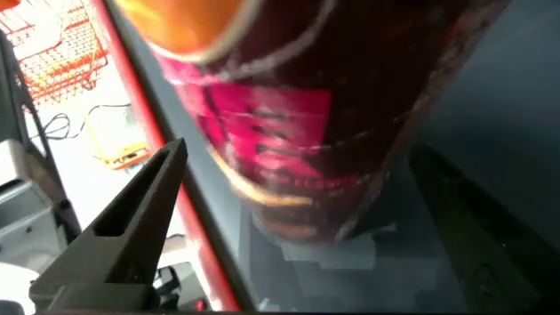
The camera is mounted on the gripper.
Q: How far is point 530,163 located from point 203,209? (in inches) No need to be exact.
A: about 8 inches
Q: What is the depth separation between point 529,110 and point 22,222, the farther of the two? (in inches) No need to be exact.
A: about 4 inches
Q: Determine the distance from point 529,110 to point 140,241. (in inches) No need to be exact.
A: about 9 inches
